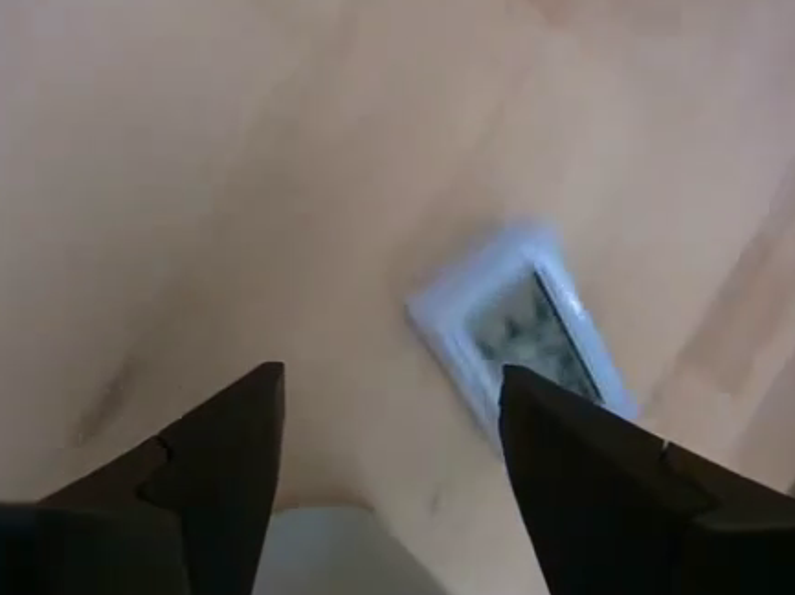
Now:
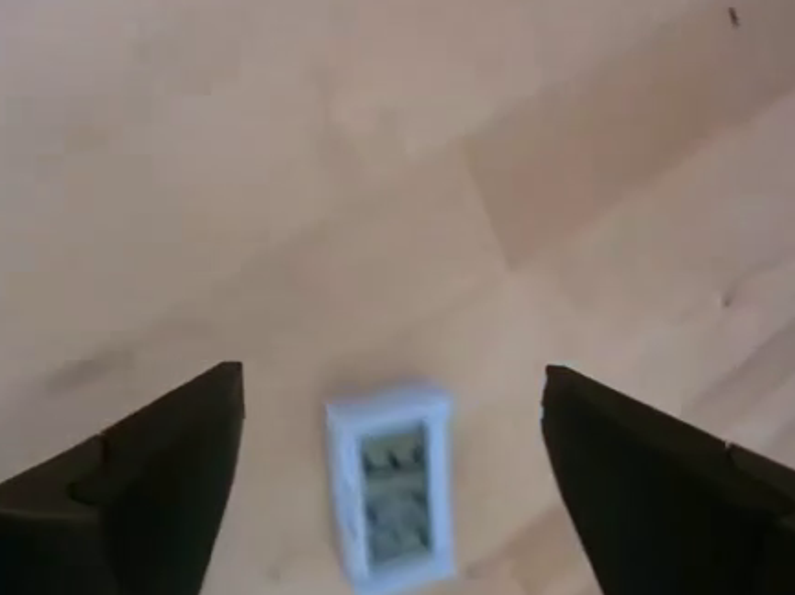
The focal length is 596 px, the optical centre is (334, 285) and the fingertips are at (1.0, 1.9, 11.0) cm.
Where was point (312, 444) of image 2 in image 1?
[416, 346]
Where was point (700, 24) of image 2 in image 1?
out of view
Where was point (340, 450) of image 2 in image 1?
[447, 344]
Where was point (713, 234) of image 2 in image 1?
out of view
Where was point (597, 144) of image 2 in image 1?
out of view
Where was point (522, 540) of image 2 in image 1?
[698, 338]
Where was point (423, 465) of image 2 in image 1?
[552, 313]
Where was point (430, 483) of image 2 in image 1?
[571, 331]
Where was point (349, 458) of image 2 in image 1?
[461, 347]
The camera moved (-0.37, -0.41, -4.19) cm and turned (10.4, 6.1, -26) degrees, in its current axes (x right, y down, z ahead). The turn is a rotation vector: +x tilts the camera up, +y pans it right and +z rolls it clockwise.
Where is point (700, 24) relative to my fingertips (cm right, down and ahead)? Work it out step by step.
Same point in image 1: out of view, so can't triangulate
Estimated depth ~ 20.3 cm
Right of the camera ~ 12.6 cm
Down from the camera ~ -9.0 cm
From the fingertips = (right, down, depth) - fingertips = (12.6, -9.0, 20.3) - (1.0, 1.9, 11.0) = (11.6, -10.9, 9.3) cm
Would closing now pinch that exact spot? no
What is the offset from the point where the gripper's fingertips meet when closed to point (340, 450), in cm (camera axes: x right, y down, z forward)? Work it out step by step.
Same point in image 1: (447, 344)
Lens distortion: small
With the camera's turn undone = (447, 344) rotated by (-10.4, -6.1, 26) degrees = (325, 483)
Disparity in y = 483 - 450 = 33 px
Pixels from centre = 483 - 285 = 198 px
Depth = (focal length * move down - pixels from centre * move ahead) / disparity = (596 * (-0.41) - 198 * (-4.19)) / 33 = (-244.36 - (-829.62)) / 33 = 585.26 / 33 = 17.7 cm
Right of the camera = (x - centre x) * depth / focal length = (340 - 334) * 17.7 / 596 = 0.2 cm
Down from the camera = (y - centre y) * depth / focal length = (450 - 285) * 17.7 / 596 = 4.9 cm
From the fingertips = (right, down, depth) - fingertips = (0.2, 4.9, 17.7) - (1.0, 1.9, 11.0) = (-0.8, 3.0, 6.7) cm
Would closing now pinch that exact spot? no
